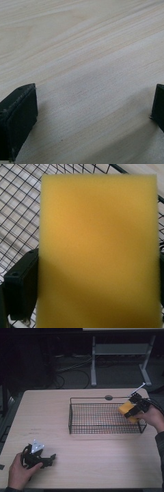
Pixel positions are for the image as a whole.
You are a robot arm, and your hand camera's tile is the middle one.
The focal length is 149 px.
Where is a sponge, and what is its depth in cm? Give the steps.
Position in the image: (99, 253)
Edge pixels: (39, 251), (158, 251)
Span in the image = 158 - 39 = 119 px
Physical span ≈ 6.4 cm
Depth = focal length × physical span / span in the image = 149 × 6.4 / 119 = 8.0 cm
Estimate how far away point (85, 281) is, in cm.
7.7
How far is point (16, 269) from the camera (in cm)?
6.8
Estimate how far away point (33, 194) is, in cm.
19.2
